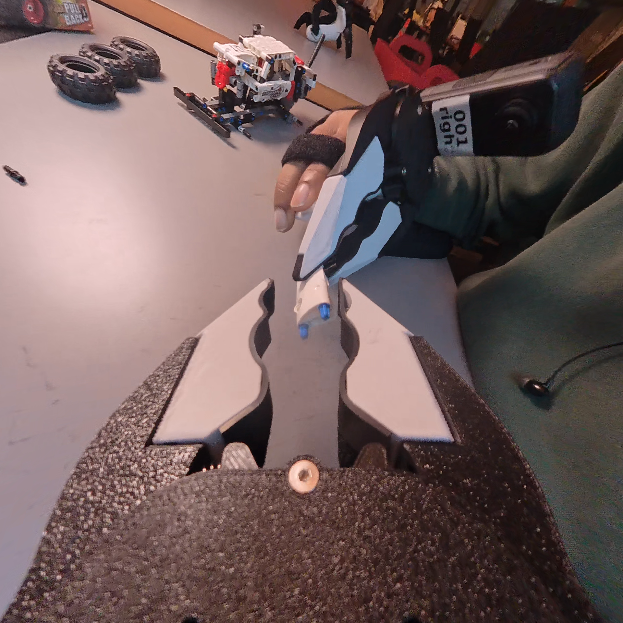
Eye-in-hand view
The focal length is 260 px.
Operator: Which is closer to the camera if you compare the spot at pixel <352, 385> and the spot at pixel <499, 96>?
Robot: The spot at pixel <352, 385>
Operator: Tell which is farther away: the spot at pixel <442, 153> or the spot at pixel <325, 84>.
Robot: The spot at pixel <325, 84>
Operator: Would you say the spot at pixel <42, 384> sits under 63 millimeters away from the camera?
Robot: No
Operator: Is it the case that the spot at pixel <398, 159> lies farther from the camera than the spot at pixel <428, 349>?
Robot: Yes
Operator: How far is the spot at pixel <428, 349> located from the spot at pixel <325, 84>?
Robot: 632 millimeters
